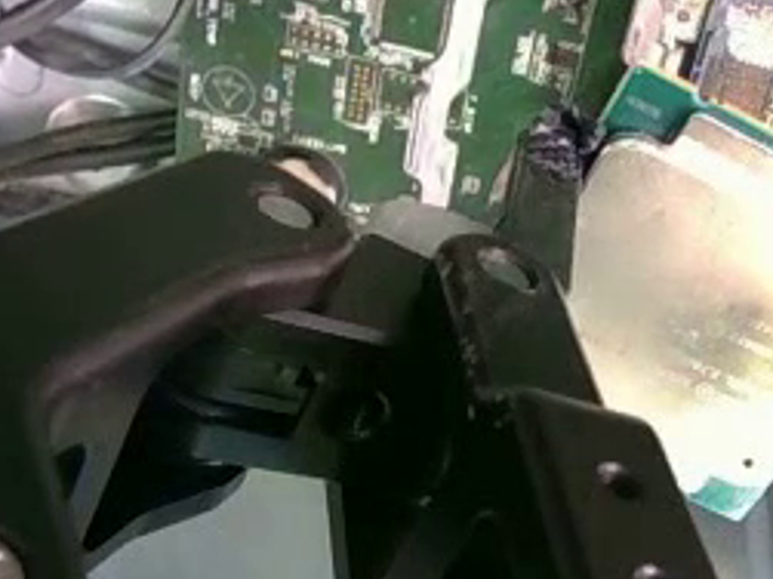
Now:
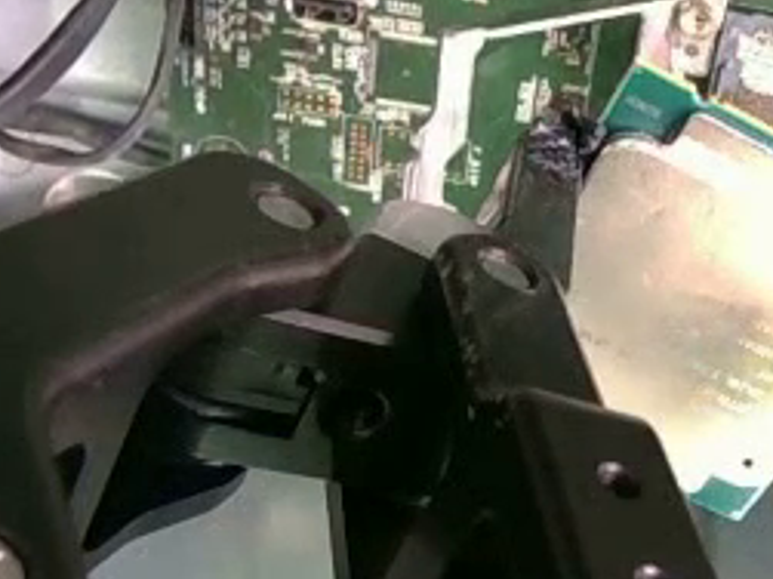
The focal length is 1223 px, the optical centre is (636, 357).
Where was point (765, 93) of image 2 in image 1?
[748, 63]
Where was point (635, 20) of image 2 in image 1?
out of view
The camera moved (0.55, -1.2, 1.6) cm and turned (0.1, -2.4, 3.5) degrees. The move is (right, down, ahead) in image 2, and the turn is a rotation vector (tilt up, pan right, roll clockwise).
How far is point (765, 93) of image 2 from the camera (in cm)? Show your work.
Same point in image 1: (748, 63)
Lens distortion: small
Without the rotation = (748, 63) rotated by (-0.1, 2.4, -3.5) degrees = (782, 56)
Disparity in y = 56 - 93 = -37 px
Pixels from centre = 56 - 357 = -301 px
Depth = (focal length · move down - pixels from centre · move ahead) / disparity = (1223 · (-1.2) - (-301) · 1.6) / (-37) = (-1467.6 - (-481.6)) / (-37) = -986 / (-37) = 26.6 cm
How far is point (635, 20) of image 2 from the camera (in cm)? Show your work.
Same point in image 1: out of view, so can't triangulate
Estimated depth ≈ 25.0 cm
